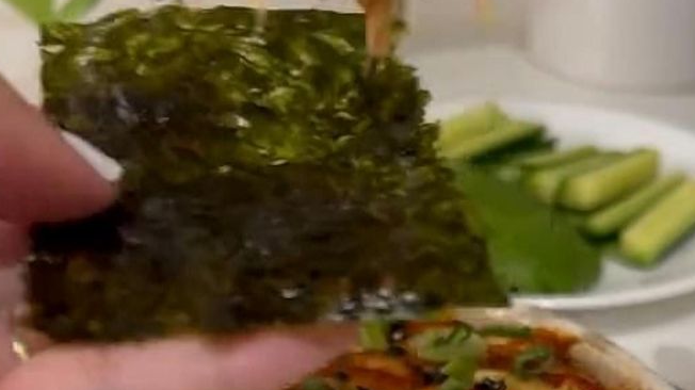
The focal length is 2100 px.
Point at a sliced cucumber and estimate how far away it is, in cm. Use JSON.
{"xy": [610, 181], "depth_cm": 63.6}
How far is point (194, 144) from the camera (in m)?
0.46
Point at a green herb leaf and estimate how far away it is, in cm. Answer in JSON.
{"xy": [527, 237], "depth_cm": 59.3}
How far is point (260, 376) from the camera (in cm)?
39.0
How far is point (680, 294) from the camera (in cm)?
58.3
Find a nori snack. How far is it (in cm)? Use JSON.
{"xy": [247, 179], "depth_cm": 45.0}
